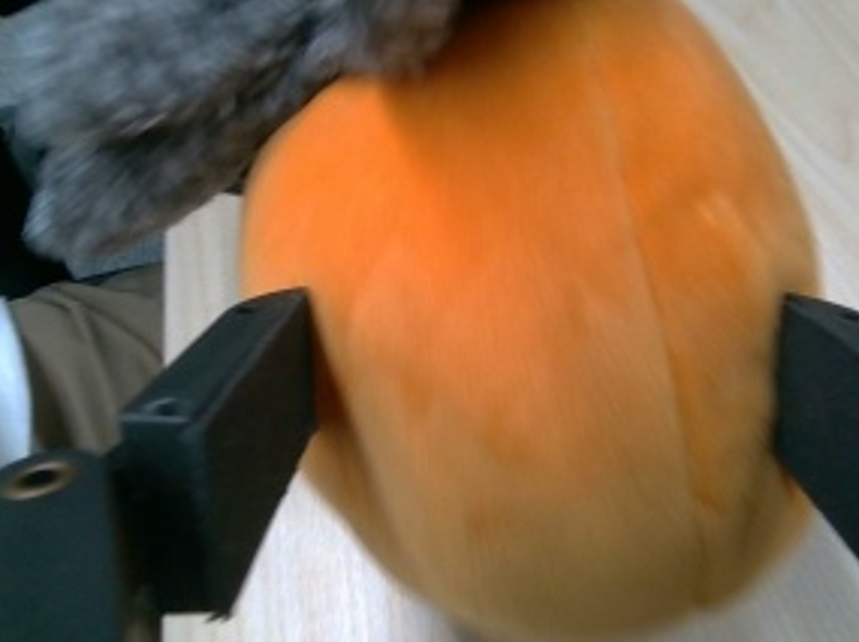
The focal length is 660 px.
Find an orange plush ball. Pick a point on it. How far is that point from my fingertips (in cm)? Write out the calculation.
Where the fingertips would meet: pixel (524, 318), depth ~ 11.2 cm
Orange plush ball: pixel (522, 209), depth ~ 8.4 cm
Ahead = object depth - fingertip depth = 8.4 - 11.2 = -2.8 cm
Right of the fingertips ~ -0.2 cm
Down from the fingertips ~ -1.6 cm
Total distance = sqrt(ahead**2 + right**2 + down**2) = sqrt((-2.8)**2 + (-0.2)**2 + (-1.6)**2) = 3.2 cm
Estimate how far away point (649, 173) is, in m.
0.086
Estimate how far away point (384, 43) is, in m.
0.087
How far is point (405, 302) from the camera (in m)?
0.085
